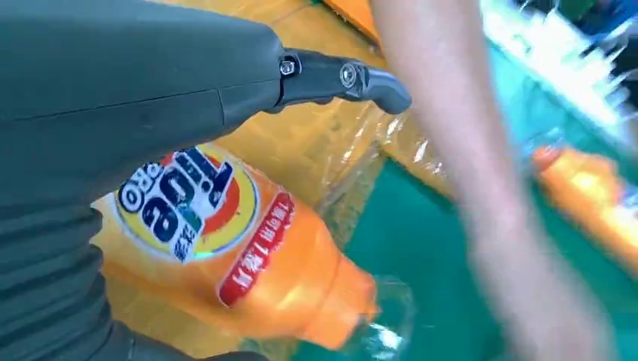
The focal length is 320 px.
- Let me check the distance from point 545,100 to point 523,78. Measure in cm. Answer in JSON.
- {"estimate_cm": 6.0}
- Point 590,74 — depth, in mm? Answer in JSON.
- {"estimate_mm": 652}
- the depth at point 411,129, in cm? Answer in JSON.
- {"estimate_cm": 38.6}
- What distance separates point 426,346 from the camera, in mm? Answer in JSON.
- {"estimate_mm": 262}
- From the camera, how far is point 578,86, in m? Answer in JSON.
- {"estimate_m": 0.648}
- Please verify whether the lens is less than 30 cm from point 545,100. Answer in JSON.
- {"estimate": false}
